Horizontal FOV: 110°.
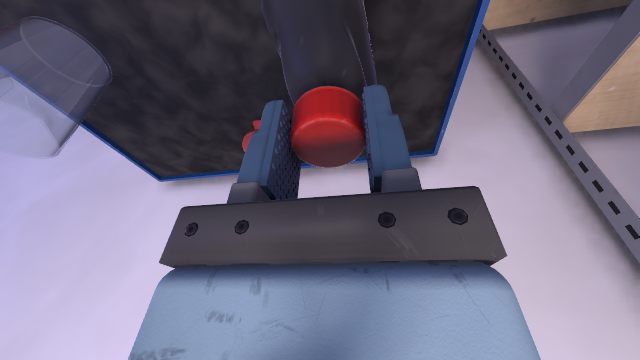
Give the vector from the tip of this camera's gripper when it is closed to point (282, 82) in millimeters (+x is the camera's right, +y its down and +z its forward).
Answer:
(-64, -121, 231)

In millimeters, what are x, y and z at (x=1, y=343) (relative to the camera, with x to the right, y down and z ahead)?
(-641, 329, 459)

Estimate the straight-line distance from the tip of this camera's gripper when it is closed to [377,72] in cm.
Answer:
26.1

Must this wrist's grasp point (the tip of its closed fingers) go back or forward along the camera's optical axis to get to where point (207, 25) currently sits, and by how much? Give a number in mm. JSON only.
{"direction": "forward", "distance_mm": 167}

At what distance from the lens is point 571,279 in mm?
337

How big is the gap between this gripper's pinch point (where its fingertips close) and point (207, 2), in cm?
27.1

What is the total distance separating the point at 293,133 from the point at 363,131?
1.32 inches

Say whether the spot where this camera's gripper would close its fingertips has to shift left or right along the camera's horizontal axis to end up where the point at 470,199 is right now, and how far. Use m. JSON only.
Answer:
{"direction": "right", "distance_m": 0.035}

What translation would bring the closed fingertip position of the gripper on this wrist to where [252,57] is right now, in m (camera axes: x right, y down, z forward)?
(-0.101, -0.143, 0.200)

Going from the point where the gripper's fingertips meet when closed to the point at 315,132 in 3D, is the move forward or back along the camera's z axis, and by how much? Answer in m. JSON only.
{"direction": "back", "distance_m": 0.019}

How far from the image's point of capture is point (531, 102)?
0.487 meters

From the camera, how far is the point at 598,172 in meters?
0.361

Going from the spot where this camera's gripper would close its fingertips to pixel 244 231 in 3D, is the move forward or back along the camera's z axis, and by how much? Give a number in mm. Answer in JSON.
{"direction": "back", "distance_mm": 58}

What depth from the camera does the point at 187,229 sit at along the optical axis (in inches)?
2.90

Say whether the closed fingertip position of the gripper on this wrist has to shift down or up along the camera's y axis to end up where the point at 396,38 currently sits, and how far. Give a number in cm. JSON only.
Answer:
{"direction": "up", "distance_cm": 15.3}

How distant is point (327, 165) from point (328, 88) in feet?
0.133

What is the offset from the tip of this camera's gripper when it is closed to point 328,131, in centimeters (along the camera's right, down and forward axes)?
(-0.1, 1.0, -2.0)

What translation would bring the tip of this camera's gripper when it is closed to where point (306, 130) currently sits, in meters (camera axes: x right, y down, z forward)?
(-0.011, 0.009, -0.020)

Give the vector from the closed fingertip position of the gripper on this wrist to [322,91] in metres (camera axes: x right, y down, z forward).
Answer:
(-0.004, -0.010, -0.017)

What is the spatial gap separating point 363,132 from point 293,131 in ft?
0.110
